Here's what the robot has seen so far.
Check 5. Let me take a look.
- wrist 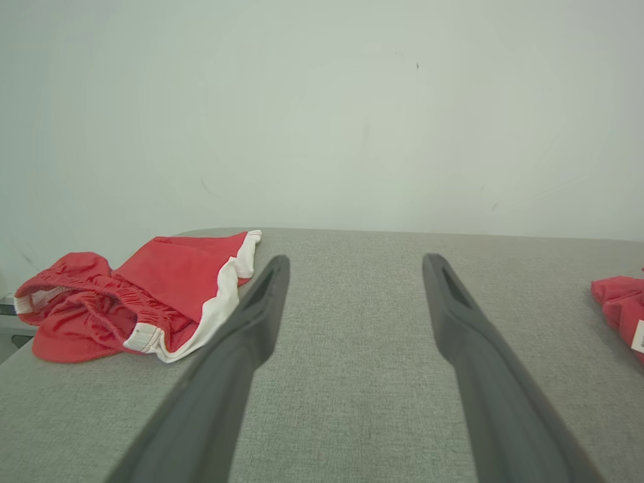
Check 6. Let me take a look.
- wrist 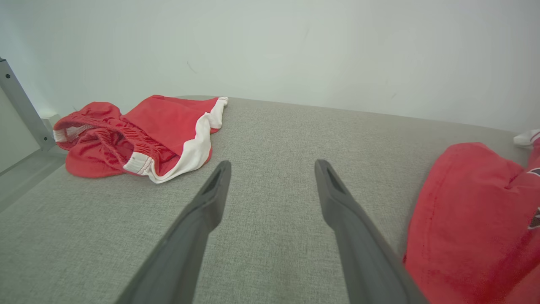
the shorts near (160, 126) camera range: 26 cm
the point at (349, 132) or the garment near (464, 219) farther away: The point at (349, 132)
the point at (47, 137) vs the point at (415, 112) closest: The point at (415, 112)
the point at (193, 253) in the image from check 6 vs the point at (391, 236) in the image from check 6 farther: The point at (391, 236) in the image from check 6
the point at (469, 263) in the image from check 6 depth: 16 cm
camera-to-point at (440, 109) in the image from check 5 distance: 57 cm
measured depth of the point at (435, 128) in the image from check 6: 37 cm
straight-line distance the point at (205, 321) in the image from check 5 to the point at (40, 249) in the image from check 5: 72 cm
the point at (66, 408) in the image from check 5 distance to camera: 24 cm
